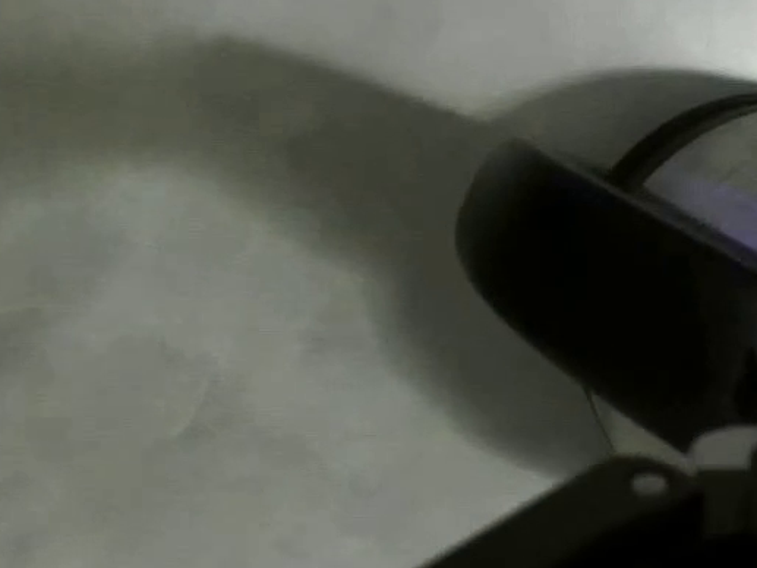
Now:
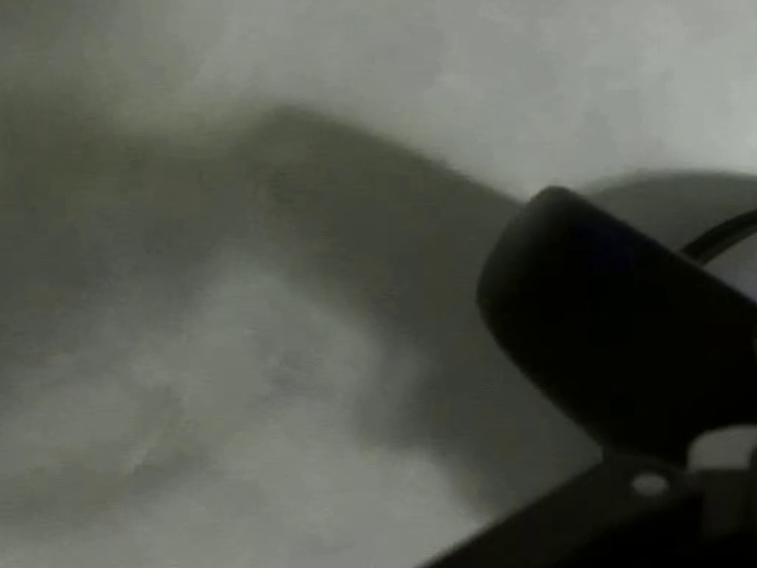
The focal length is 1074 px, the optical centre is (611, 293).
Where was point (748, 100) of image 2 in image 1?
[736, 30]
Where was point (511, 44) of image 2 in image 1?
out of view
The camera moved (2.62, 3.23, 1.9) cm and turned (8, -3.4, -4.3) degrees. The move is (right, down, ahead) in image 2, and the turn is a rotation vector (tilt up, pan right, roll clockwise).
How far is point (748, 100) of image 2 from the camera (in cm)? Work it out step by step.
Same point in image 1: (736, 30)
Lens distortion: small
Without the rotation = (736, 30) rotated by (-8, 3.4, 4.3) degrees = (811, 195)
Parallax in y = 195 - 100 = 95 px
Pixels from centre = 195 - 293 = -98 px
Depth = (focal length × move down - pixels from centre × move ahead) / parallax = (1074 × 3.23 - (-98) × 1.9) / 95 = (3469.02 - (-186.2)) / 95 = 3655.22 / 95 = 38.5 cm
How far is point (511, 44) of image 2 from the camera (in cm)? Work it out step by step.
Same point in image 1: out of view, so can't triangulate
Depth ≈ 37.6 cm
